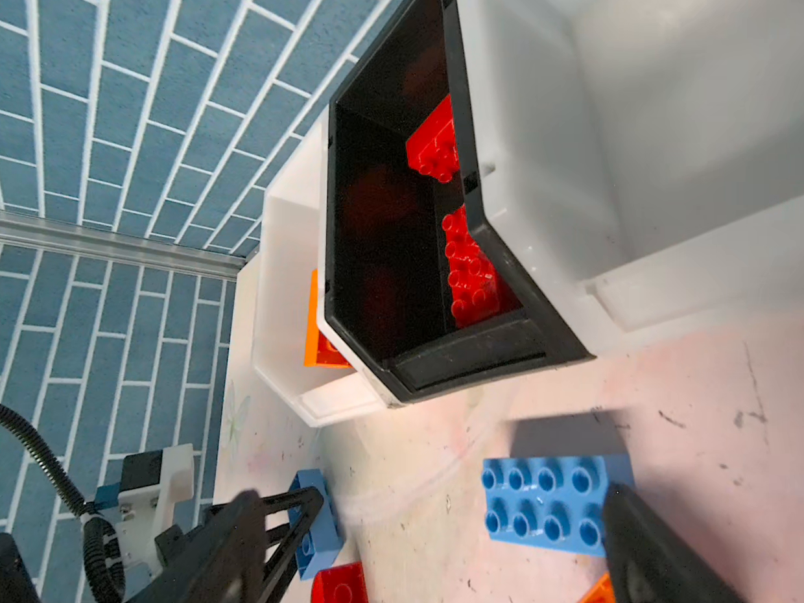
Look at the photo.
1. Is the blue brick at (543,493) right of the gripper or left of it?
Right
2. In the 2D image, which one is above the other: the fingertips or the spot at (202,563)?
The fingertips
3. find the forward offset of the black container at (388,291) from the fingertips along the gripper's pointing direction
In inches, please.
6 in
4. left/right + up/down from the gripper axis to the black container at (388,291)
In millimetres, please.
Left: 22 mm, down: 44 mm
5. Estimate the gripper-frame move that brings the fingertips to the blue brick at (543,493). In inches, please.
Right: 2 in, down: 3 in, forward: 2 in
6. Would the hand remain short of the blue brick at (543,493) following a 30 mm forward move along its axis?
Yep
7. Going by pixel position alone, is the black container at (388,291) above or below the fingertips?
Above
